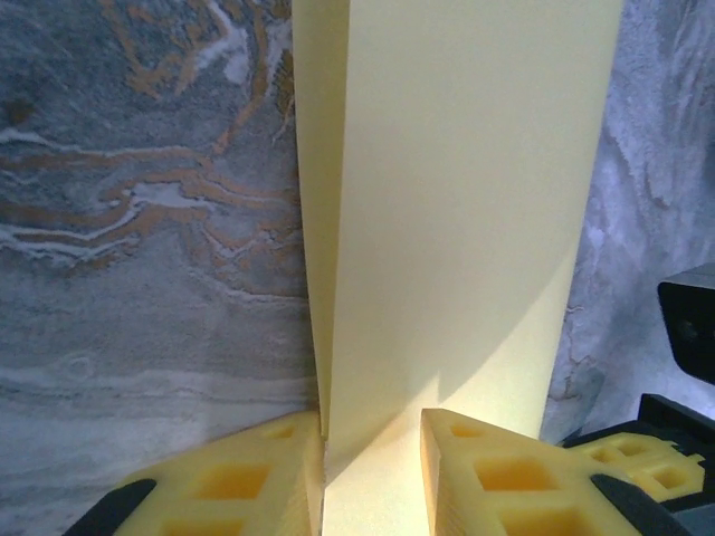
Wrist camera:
Please estimate how far the point at [301, 404] lies from the point at [531, 238]. [inches] -> 2.9 inches
If you measured from the camera, would the point at [301, 404] or the point at [142, 395] be closer? -> the point at [142, 395]
What depth would a depth sensor at the camera report for the point at [611, 369] (inches)? -> 7.8 inches
Out of the point at [258, 171] and the point at [531, 238], which is closer in? -> the point at [258, 171]
am i right that the point at [249, 74] is further from camera than the point at [440, 322] -> nope
What is the true 3D distance from the point at [249, 74] to the point at [611, 369] (inches)? -> 7.8 inches
